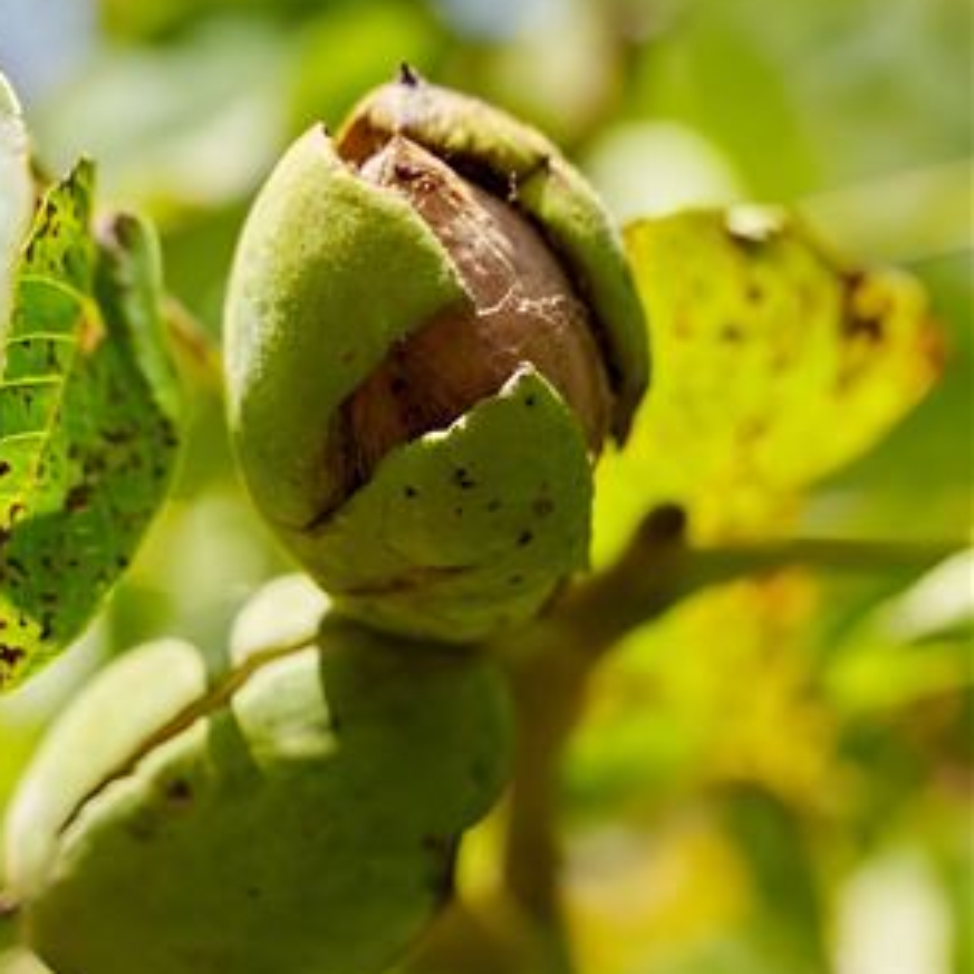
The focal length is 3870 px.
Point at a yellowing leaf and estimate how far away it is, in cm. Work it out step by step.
Position in the image: (758, 369)
Endpoints: (614, 547), (838, 266)
Span in pixels = √((838 - 614)² + (547 - 266)²) = 359 px
Physical span ≈ 3.6 cm
Distance from the camera = focal length · physical span / span in pixels = 3870 · 3.6 / 359 = 38.8 cm
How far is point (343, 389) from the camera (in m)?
0.33
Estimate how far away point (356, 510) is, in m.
0.33
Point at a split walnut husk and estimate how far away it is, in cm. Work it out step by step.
Position in the image: (433, 359)
Endpoints: (406, 71), (446, 640)
Span in pixels = √((446 - 406)² + (640 - 71)²) = 570 px
Physical span ≈ 4.9 cm
Distance from the camera = focal length · physical span / span in pixels = 3870 · 4.9 / 570 = 33.3 cm
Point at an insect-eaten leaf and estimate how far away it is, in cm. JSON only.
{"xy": [25, 487], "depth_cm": 34.3}
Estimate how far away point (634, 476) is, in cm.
38.8
